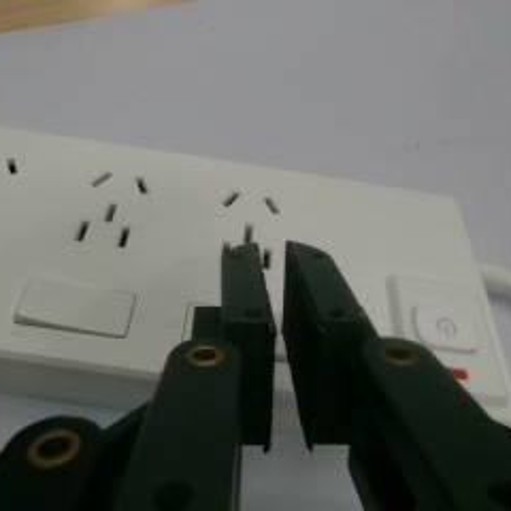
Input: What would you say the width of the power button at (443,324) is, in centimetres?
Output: Something like 1.7 cm.
